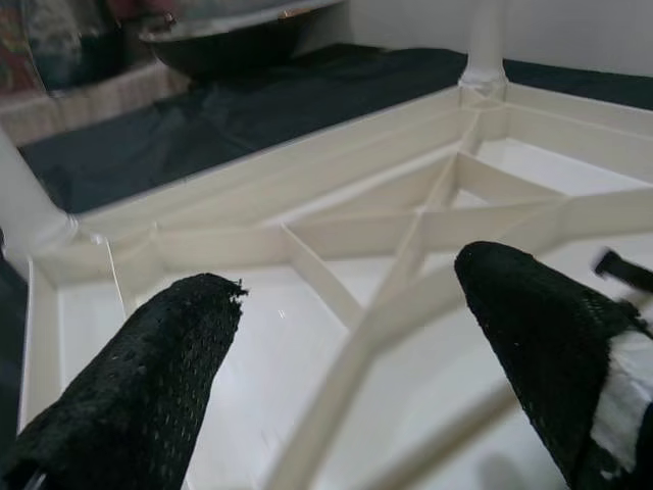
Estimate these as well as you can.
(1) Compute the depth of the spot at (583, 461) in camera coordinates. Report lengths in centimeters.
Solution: 6.6 centimeters
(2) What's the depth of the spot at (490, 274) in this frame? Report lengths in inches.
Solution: 3.5 inches
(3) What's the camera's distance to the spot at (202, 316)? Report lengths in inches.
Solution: 3.2 inches
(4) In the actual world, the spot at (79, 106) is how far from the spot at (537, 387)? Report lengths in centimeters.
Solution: 107.9 centimeters
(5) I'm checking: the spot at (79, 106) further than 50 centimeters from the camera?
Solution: Yes
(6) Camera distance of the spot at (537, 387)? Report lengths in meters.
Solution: 0.076 meters
